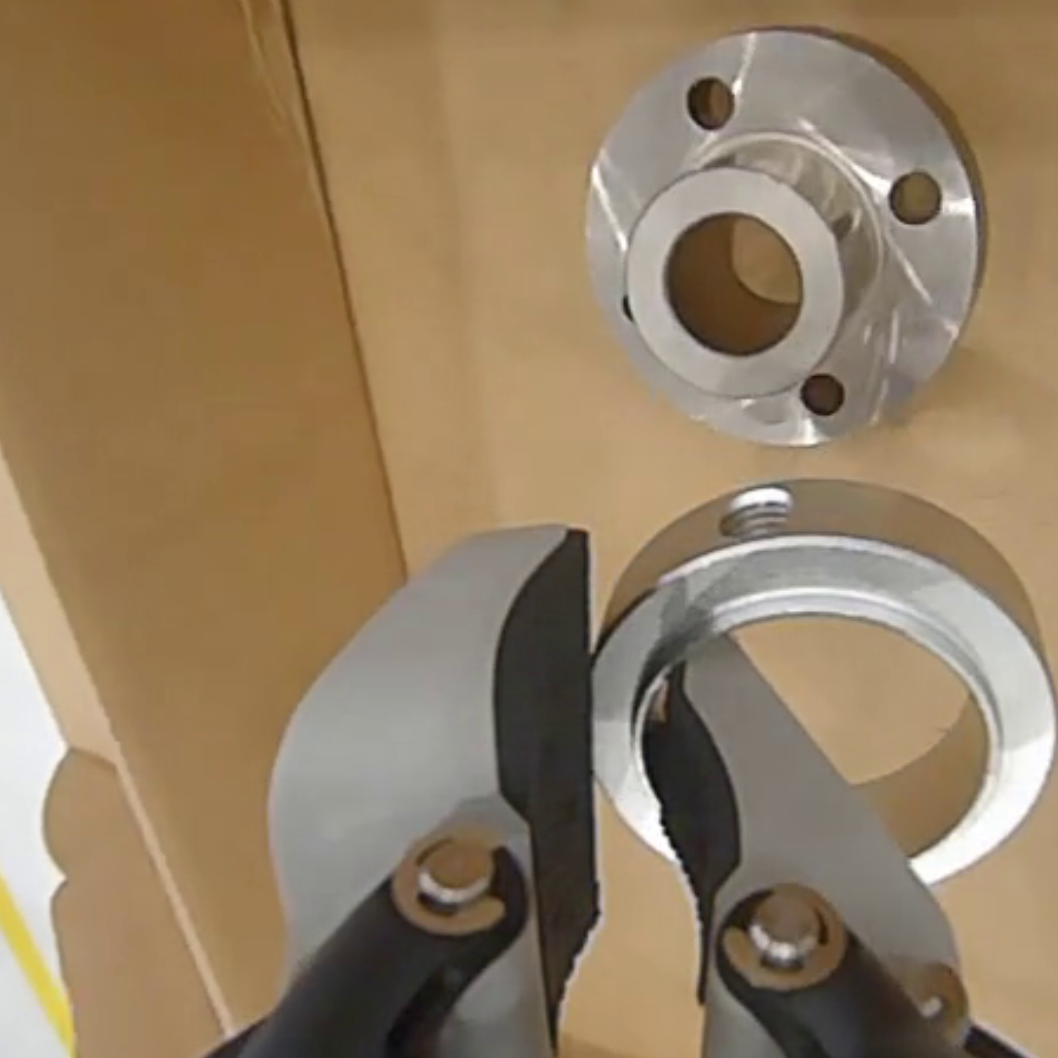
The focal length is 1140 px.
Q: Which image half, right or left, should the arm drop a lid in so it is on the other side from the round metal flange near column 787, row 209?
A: Left.
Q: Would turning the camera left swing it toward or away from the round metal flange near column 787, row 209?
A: Away from.
